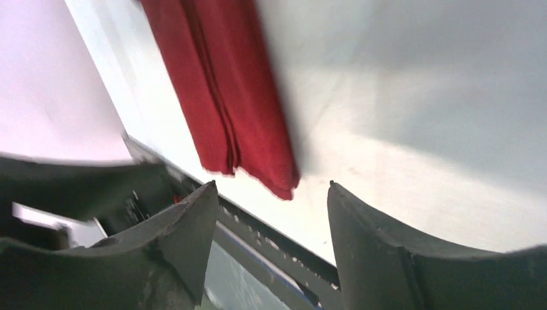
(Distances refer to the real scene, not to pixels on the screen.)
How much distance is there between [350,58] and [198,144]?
216 mm

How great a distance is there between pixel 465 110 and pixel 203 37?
197mm

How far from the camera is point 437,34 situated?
0.379 feet

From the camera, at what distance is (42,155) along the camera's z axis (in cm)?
65.7

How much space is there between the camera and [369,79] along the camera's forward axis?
147mm

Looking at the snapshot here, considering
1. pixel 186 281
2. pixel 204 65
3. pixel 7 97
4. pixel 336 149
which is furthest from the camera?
pixel 7 97

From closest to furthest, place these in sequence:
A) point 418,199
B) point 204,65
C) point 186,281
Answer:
point 186,281 → point 418,199 → point 204,65

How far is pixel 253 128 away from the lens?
220 millimetres

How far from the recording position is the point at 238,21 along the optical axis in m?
0.18

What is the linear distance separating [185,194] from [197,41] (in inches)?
13.02

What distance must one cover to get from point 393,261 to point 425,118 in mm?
91

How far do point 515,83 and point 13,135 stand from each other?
836 mm

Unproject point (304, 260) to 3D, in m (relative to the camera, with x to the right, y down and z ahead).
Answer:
(0.033, 0.112, 0.296)

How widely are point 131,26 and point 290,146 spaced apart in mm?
291

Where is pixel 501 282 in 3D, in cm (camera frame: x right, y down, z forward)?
(3.3, 1.9, 4.0)

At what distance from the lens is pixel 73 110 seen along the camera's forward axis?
2.208ft

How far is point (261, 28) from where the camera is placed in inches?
7.41

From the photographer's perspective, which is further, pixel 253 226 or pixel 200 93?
pixel 253 226

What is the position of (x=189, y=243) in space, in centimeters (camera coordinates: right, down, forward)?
(-3.0, 3.1, 9.9)

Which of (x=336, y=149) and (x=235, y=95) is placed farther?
(x=235, y=95)

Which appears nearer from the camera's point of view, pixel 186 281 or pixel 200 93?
pixel 186 281

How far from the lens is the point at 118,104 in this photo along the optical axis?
61.1 centimetres

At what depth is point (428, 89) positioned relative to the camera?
12.8 cm
